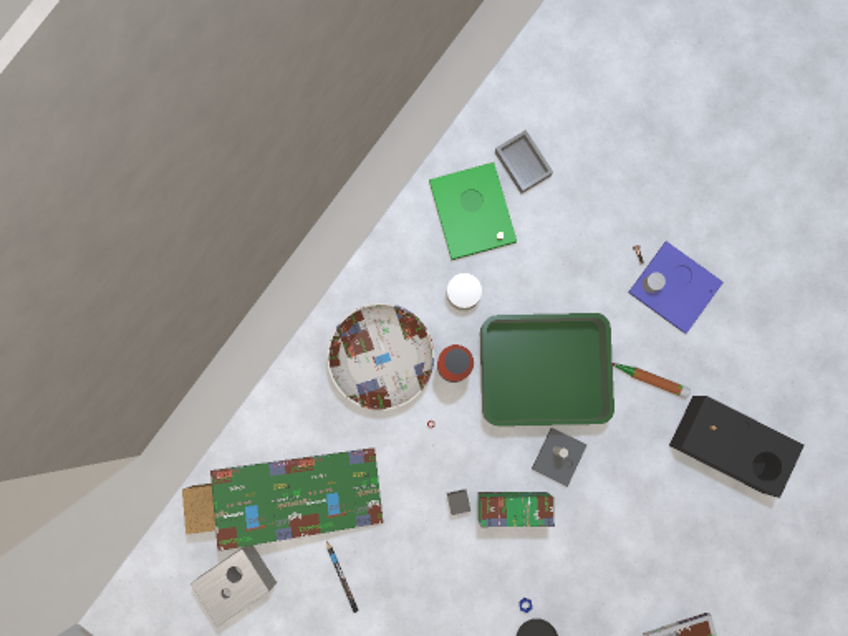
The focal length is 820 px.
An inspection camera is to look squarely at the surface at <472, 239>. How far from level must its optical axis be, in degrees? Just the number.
90
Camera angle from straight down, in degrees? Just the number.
6
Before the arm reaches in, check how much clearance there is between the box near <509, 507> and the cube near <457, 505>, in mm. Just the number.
10
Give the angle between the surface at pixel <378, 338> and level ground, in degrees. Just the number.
0
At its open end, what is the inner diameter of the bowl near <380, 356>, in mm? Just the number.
136
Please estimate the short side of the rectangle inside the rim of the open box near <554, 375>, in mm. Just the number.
131
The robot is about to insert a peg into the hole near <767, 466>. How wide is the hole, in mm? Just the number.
37
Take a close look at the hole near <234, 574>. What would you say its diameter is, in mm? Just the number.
21
